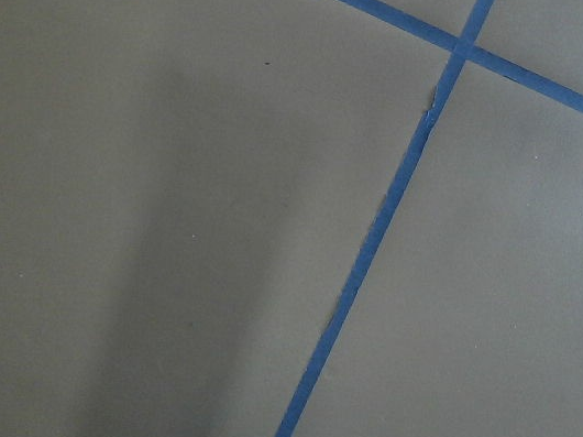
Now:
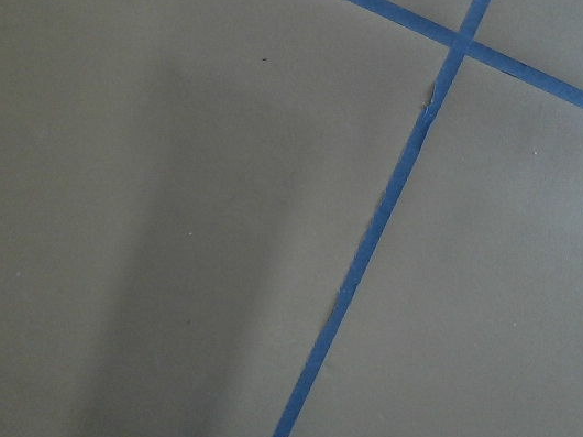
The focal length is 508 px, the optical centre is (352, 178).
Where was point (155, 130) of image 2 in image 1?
[158, 133]
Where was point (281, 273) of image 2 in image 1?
[282, 276]
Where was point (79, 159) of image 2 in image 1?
[83, 161]
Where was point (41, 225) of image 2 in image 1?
[44, 227]
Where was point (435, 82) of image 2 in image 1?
[436, 86]
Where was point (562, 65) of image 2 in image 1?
[563, 70]
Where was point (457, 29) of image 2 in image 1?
[458, 34]
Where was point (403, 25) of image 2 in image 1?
[405, 30]
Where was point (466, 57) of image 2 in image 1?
[468, 62]
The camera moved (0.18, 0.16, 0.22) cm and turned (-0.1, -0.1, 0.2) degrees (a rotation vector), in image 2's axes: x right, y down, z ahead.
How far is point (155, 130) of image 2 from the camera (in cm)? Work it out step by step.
In image 1: (158, 133)
Lens distortion: small
Without the rotation = (158, 133) rotated by (0.1, 0.1, -0.2) degrees = (159, 133)
Disparity in x = 159 − 155 = 4 px, too small to triangulate
Estimated depth ≈ 32.9 cm
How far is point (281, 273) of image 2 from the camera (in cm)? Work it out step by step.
In image 1: (282, 276)
Lens distortion: small
Without the rotation = (282, 276) rotated by (0.1, 0.1, -0.2) degrees = (283, 275)
Disparity in x = 283 − 281 = 2 px, too small to triangulate
Estimated depth ≈ 33.7 cm
